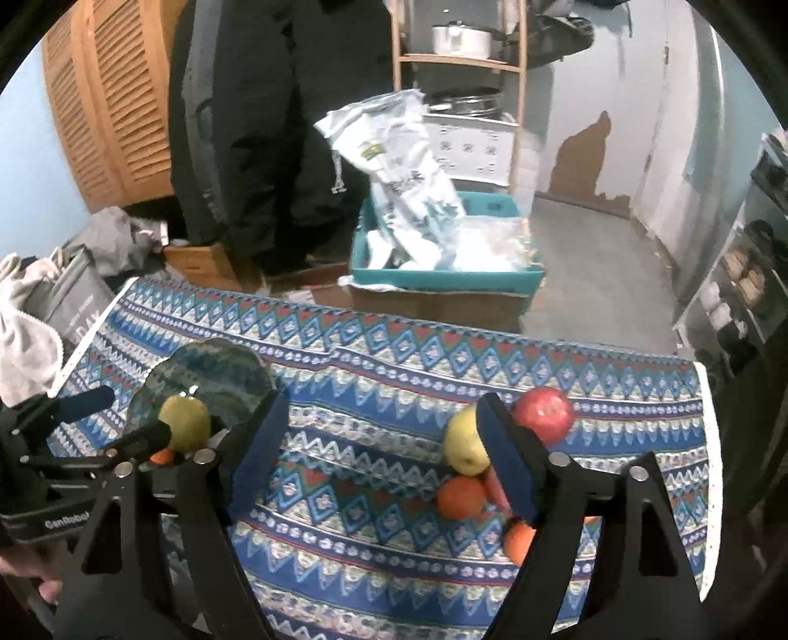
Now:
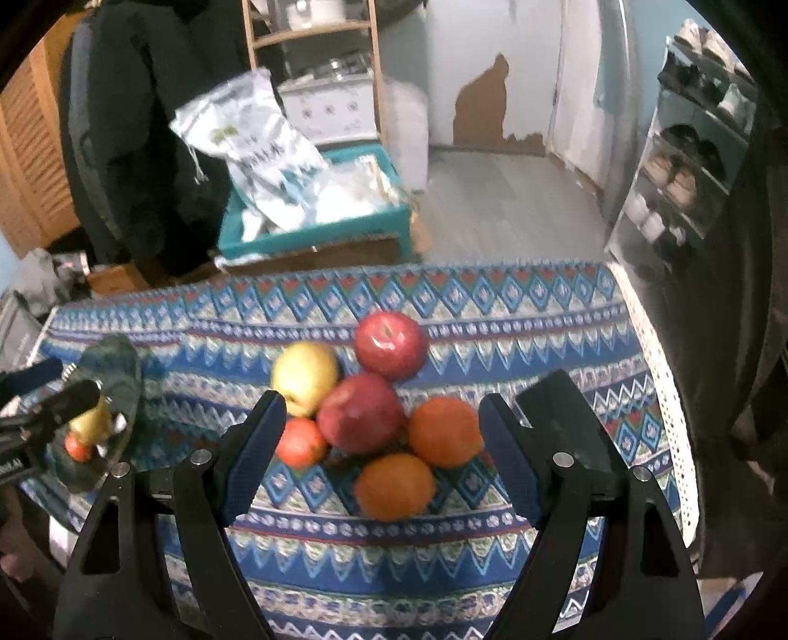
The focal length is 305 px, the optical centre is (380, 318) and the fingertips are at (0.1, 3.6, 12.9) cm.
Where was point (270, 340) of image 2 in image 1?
[427, 391]
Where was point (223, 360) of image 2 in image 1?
[376, 403]
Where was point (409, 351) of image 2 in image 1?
[564, 427]
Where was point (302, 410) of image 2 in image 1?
[474, 470]
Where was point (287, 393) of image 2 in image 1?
[466, 455]
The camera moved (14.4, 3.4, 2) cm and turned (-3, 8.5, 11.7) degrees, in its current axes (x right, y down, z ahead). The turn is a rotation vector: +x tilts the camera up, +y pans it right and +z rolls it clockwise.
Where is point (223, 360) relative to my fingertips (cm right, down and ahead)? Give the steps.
Match in image 1: (376, 403)
Lens distortion: too large to triangulate
Depth ≈ 31.3 cm
Right of the camera ≈ -18.0 cm
Down from the camera ≈ 4.8 cm
From the fingertips = (right, down, depth) - fingertips = (-18.0, 4.8, 31.3) - (0.1, 3.6, 12.9) = (-18.1, 1.2, 18.4) cm
Between the fingers? no
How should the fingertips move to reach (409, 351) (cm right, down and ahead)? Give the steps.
Match in image 1: (564, 427)
Lens distortion: too large to triangulate
Depth ≈ 27.3 cm
Right of the camera = (x - centre x) · depth / focal length = (409 - 380) · 27.3 / 305 = 2.6 cm
Down from the camera = (y - centre y) · depth / focal length = (351 - 318) · 27.3 / 305 = 3.0 cm
From the fingertips = (right, down, depth) - fingertips = (2.6, 3.0, 27.3) - (0.1, 3.6, 12.9) = (2.5, -0.6, 14.4) cm
Between the fingers? no
